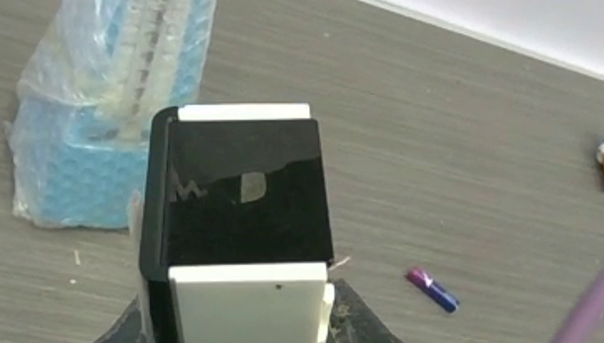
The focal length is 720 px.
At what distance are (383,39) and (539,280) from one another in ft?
0.915

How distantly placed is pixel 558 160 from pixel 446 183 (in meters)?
0.149

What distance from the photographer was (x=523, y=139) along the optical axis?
70.4cm

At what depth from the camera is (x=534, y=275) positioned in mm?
593

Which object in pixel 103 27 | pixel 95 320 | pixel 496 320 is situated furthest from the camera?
pixel 496 320

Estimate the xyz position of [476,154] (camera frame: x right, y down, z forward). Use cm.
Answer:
(15.8, -1.5, 66.3)

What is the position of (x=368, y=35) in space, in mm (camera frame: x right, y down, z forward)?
(64, -132, 714)

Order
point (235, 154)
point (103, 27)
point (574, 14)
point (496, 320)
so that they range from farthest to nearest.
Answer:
point (574, 14) > point (496, 320) > point (103, 27) > point (235, 154)

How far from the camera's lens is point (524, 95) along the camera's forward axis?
0.751 metres

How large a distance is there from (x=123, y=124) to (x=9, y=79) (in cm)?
15.0

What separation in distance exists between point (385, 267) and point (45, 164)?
25.6 cm

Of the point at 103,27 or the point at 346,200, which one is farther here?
the point at 346,200

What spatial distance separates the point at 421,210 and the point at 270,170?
1.676 ft

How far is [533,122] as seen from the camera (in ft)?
2.390

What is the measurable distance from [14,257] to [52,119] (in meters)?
0.091

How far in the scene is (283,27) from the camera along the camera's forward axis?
67.2 cm

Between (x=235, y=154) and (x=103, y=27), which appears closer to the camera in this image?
(x=235, y=154)

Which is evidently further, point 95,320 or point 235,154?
point 95,320

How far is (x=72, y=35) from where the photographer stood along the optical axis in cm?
39.0

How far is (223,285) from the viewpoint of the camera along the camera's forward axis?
0.083 m

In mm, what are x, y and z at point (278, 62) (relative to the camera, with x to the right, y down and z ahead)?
(-21, -95, 638)

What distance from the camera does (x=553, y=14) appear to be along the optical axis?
80.3 cm

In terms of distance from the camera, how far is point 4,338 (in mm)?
398
